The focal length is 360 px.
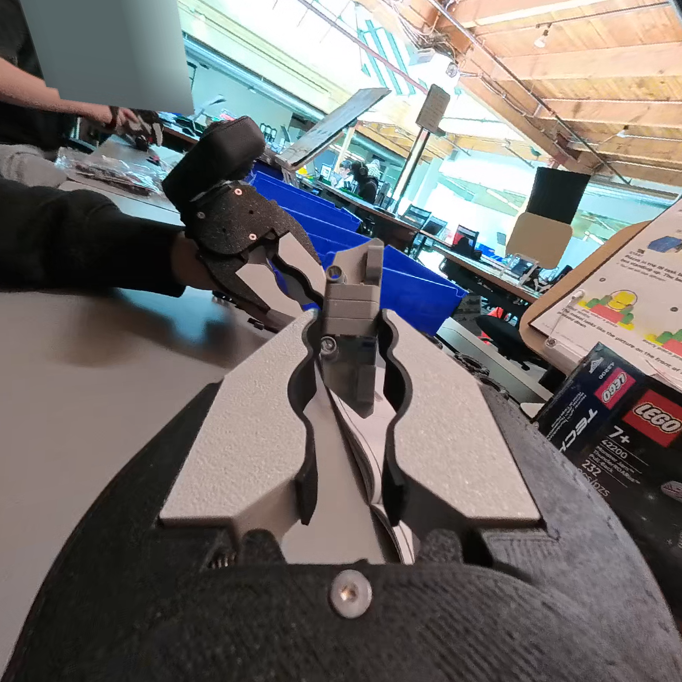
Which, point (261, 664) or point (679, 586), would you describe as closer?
point (261, 664)

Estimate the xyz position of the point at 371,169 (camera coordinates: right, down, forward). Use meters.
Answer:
(0.429, -2.316, 4.869)

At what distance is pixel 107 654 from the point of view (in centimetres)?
4.4

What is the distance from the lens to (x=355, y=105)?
1378 mm

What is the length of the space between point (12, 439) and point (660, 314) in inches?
22.41

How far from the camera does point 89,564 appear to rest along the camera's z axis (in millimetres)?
57

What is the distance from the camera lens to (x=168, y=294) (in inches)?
13.95

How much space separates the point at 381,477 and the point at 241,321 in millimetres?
236

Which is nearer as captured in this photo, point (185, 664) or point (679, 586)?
point (185, 664)

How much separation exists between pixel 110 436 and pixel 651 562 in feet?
1.22

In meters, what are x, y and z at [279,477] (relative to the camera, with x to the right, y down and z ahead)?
(-0.012, 0.027, 0.069)

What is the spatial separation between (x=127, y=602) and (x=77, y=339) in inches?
10.55

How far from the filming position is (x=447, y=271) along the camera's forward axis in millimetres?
2448

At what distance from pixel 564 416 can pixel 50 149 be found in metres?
1.48

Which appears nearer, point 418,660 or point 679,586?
point 418,660

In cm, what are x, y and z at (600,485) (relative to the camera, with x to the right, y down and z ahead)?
(20.5, 11.4, 27.4)

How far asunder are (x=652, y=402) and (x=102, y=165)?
0.92 metres

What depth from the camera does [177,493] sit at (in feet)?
0.22

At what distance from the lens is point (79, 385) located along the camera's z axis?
0.23m

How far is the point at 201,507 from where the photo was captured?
6.5 centimetres

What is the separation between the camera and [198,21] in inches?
200.36
